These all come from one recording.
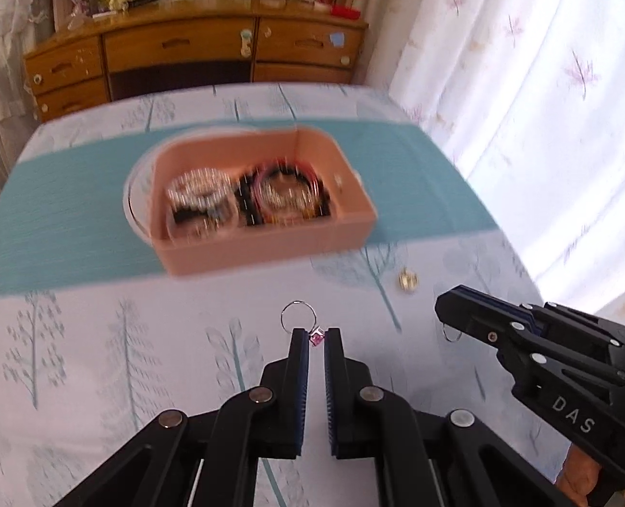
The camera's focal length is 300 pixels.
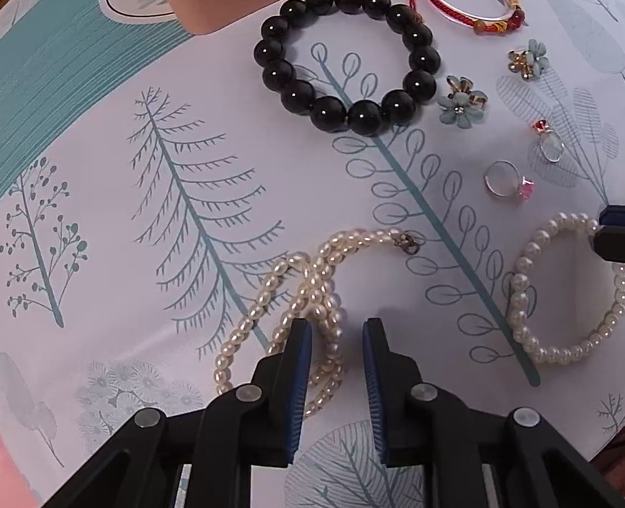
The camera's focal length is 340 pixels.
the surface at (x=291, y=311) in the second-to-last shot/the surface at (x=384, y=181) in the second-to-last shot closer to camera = the surface at (x=291, y=311) in the second-to-last shot
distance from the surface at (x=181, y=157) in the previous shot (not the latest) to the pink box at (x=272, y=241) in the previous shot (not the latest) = 14.0 cm
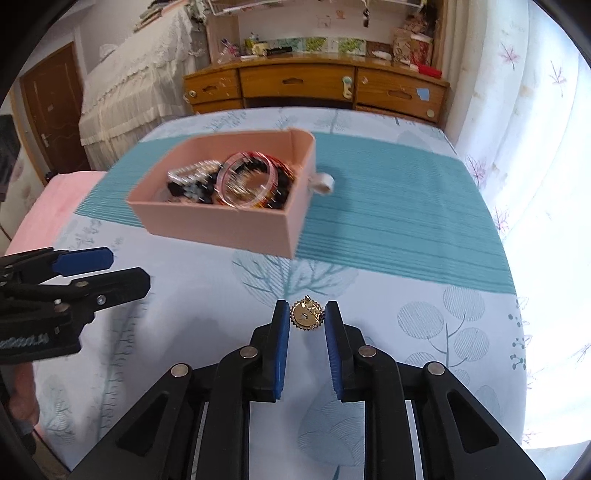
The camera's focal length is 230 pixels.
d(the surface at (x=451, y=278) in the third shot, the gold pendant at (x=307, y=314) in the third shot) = 11.6 cm
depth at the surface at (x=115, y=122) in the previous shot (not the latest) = 15.3 cm
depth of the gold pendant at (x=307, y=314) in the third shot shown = 10.5 cm
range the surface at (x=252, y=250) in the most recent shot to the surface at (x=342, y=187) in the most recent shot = 10.5 cm
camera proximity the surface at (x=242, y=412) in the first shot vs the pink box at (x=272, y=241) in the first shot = the surface at (x=242, y=412) in the first shot
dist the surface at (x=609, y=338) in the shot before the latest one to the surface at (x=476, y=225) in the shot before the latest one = 9.8 cm
